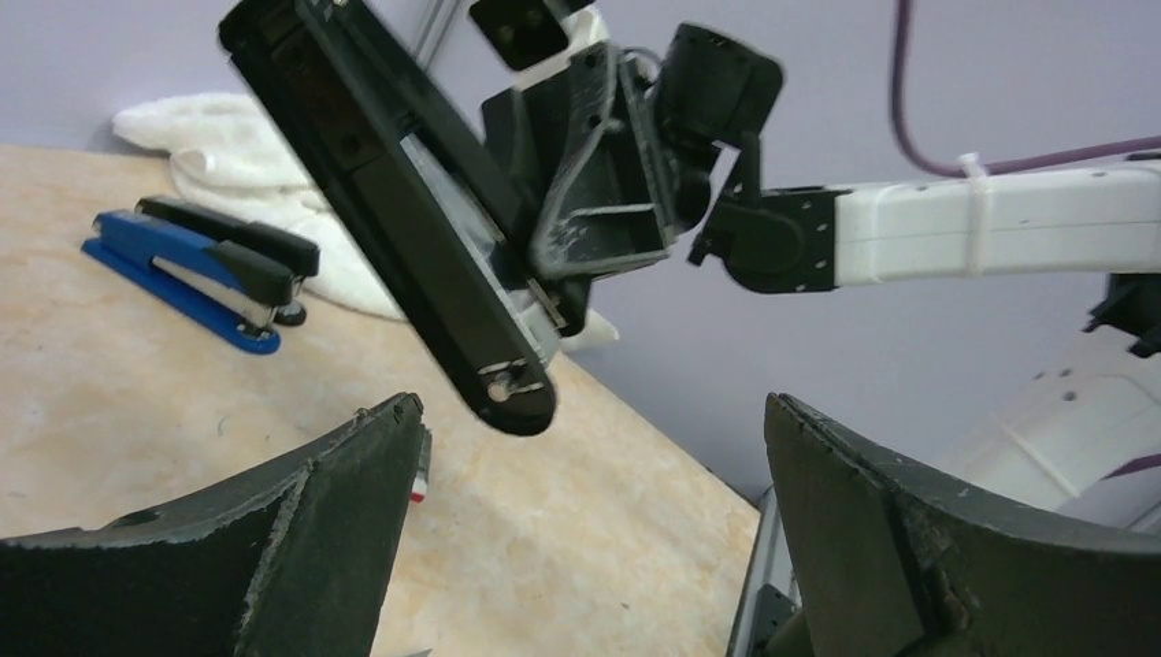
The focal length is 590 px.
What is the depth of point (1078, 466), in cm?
34.2
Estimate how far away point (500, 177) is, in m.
0.214
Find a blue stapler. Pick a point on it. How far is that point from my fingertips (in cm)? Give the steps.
Where the fingertips would meet: at (589, 405), depth: about 14.9 cm
Blue stapler: at (219, 266), depth: about 42.4 cm
Ahead = object depth - fingertip depth = 42.4 - 14.9 = 27.5 cm
Right of the fingertips: about -26.8 cm
Down from the fingertips: about -6.4 cm
Distance = sqrt(ahead^2 + right^2 + down^2) = sqrt(27.5^2 + (-26.8)^2 + (-6.4)^2) = 38.9 cm
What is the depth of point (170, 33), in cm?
56.4
